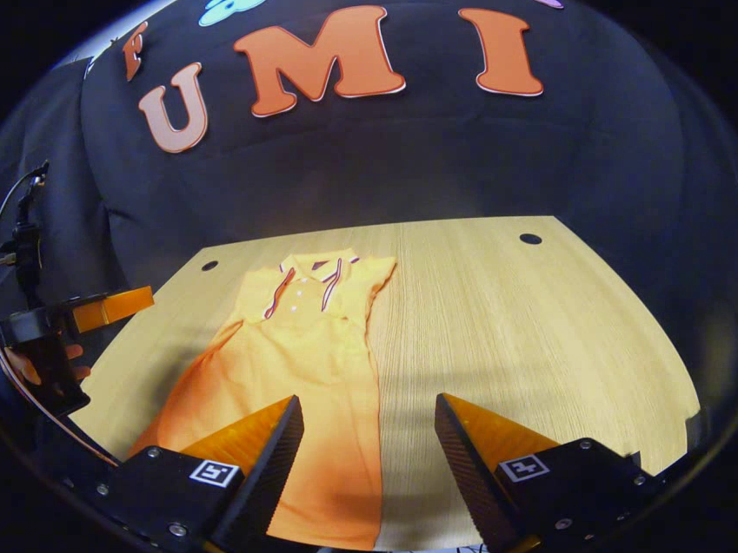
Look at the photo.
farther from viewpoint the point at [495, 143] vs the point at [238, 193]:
the point at [238, 193]
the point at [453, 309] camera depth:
39.9 cm
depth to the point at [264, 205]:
68.9 cm
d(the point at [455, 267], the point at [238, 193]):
58.8 cm
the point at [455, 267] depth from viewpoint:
49.2 cm
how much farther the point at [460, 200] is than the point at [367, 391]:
33.8 cm
